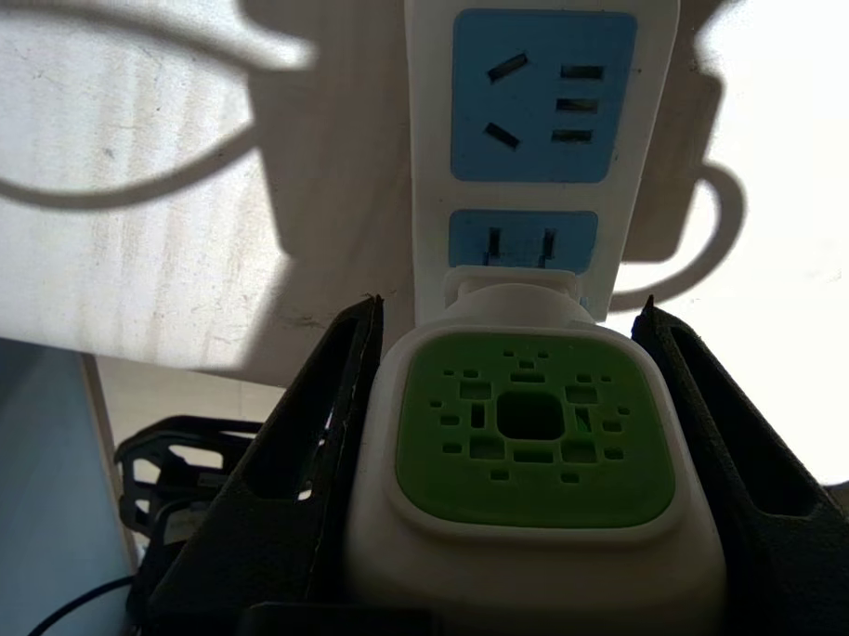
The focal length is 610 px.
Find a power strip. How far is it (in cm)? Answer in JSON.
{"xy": [536, 72], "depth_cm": 12.0}
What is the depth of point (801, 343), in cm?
20.4
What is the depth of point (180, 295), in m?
0.189
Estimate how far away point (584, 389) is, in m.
0.090
